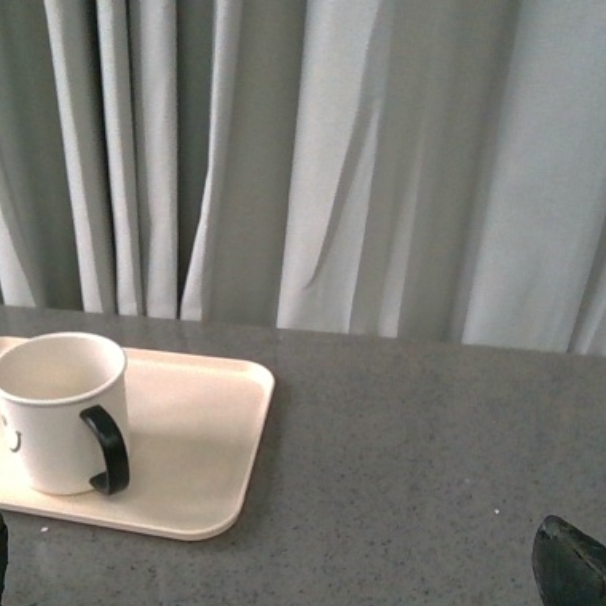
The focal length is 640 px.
Q: Is the mug narrower than a width of 1.5 inches?
(A) Yes
(B) No
A: B
Q: what move in the camera's directions, left/right, up/down and forward/back, gets the handle at pixel <110, 482> to where the mug at pixel <56, 383> is?
(A) 2.1 inches right, 2.6 inches down and 2.5 inches forward
(B) 2.1 inches left, 2.6 inches down and 2.5 inches forward
(C) 2.1 inches right, 2.6 inches up and 2.5 inches forward
(D) 2.1 inches left, 2.6 inches up and 2.5 inches forward
A: D
